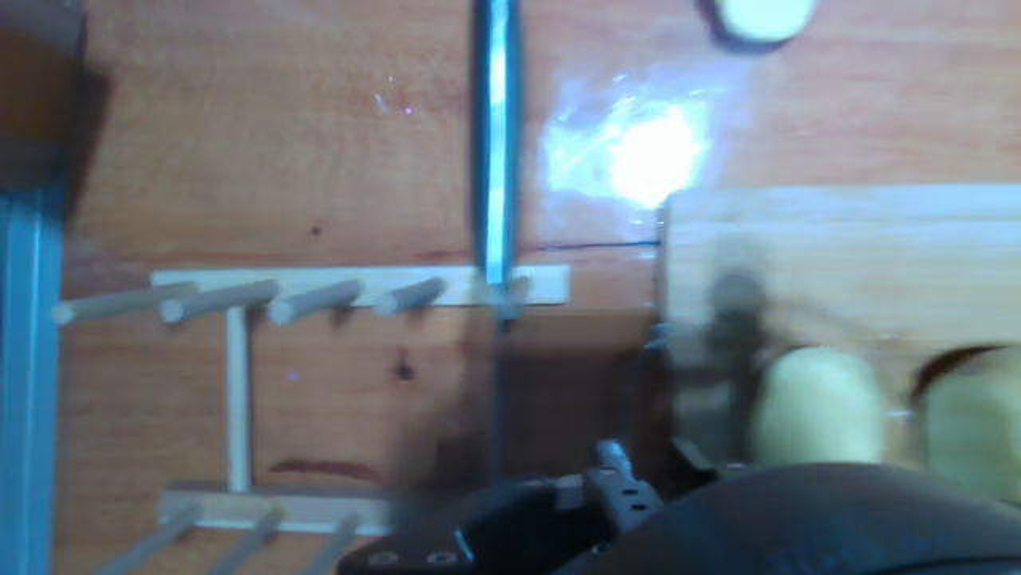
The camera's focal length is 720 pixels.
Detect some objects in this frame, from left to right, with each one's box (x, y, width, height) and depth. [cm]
- light blue plastic object: [0, 184, 64, 391], 39.2 cm
- brown cardboard box: [0, 0, 85, 188], 34.7 cm
- wooden cutting board: [662, 184, 359, 255], 34.5 cm
- peeled potato: [750, 347, 137, 119], 35.4 cm
- peeled potato: [924, 348, 97, 154], 29.4 cm

